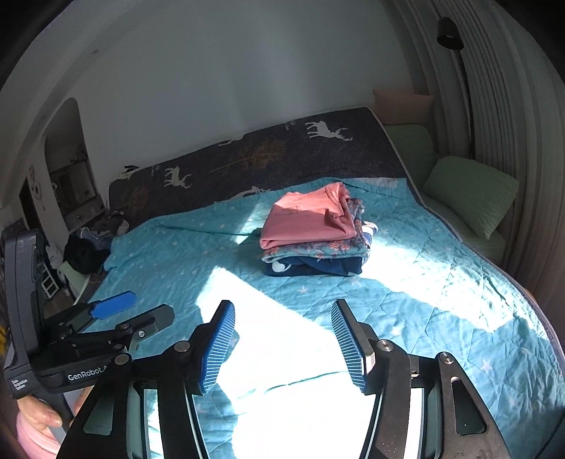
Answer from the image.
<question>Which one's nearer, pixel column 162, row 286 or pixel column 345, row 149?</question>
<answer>Closer: pixel column 162, row 286</answer>
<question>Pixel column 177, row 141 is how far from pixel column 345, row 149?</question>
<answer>The distance is about 1064 mm.</answer>
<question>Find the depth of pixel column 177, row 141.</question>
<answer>1205 mm, roughly.</answer>
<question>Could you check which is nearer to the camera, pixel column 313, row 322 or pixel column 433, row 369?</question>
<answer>It looks like pixel column 433, row 369 is nearer.</answer>
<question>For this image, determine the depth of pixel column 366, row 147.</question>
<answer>Around 1004 mm.</answer>
